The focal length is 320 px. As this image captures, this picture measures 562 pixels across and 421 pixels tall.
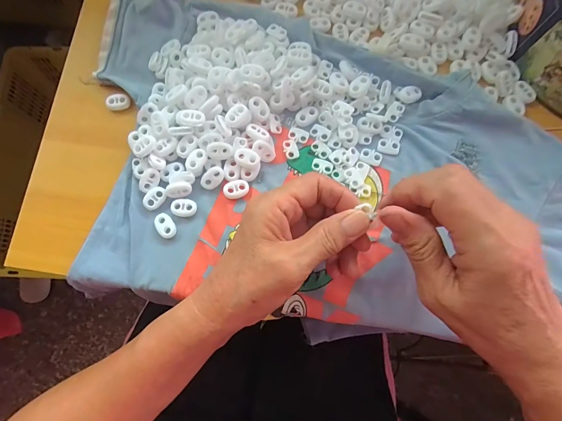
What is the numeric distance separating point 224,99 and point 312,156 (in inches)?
3.71

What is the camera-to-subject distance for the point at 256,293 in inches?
7.67

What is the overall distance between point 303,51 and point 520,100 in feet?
0.655

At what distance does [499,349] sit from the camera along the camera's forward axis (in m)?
0.192

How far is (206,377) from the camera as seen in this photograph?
0.375 m

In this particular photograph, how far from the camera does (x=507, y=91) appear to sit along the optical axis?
314 millimetres

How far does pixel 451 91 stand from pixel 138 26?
0.990ft

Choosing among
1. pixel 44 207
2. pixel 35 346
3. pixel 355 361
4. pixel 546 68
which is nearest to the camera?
pixel 44 207

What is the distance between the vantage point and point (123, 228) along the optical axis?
26.2 centimetres

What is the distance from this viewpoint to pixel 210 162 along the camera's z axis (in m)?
0.277

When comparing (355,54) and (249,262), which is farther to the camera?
(355,54)

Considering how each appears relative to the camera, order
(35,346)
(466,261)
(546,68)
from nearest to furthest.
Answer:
(466,261) → (546,68) → (35,346)

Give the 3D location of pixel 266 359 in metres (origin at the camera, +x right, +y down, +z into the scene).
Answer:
(-0.021, 0.187, 0.397)

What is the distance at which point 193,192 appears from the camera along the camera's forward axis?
274mm

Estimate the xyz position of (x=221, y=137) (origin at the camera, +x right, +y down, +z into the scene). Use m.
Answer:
(-0.055, -0.065, 0.277)

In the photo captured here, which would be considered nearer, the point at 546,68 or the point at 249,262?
the point at 249,262

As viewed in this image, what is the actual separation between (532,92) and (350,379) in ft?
1.121

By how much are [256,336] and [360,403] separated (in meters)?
0.138

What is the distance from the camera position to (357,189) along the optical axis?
284 mm

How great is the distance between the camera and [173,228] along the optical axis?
264 millimetres

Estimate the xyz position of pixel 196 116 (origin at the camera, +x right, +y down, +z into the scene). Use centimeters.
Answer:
(-7.5, -8.3, 27.1)

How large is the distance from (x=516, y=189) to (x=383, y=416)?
272mm
